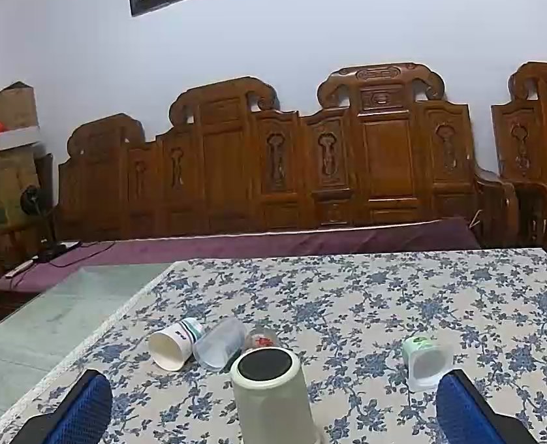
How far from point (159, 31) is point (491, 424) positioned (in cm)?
205.9

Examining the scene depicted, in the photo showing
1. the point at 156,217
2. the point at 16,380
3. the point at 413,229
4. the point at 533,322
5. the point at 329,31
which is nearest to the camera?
the point at 533,322

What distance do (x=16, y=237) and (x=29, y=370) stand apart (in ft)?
4.838

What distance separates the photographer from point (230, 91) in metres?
1.734

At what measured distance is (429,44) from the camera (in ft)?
4.792

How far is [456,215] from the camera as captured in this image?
1.489m

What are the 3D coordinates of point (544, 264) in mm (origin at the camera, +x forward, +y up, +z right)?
(765, -80, 616)

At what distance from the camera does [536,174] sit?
137.5cm

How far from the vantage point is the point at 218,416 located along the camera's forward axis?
1.597 feet

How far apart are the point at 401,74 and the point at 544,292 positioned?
1127mm

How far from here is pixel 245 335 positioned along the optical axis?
2.082 ft

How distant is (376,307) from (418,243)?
0.651 meters

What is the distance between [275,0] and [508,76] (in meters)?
1.041

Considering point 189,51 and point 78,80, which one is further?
point 78,80

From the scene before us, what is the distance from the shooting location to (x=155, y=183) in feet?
6.242

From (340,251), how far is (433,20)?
1045mm

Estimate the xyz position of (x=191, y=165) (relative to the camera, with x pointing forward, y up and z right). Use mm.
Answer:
(1834, 265, -378)

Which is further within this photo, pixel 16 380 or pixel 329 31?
pixel 329 31

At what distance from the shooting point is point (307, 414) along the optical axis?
0.369 metres

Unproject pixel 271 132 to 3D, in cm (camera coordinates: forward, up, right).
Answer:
(170.7, 38.4, -0.7)

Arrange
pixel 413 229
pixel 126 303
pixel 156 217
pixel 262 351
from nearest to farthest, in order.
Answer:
1. pixel 262 351
2. pixel 126 303
3. pixel 413 229
4. pixel 156 217

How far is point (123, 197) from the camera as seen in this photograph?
6.455ft

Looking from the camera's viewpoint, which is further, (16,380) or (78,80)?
(78,80)
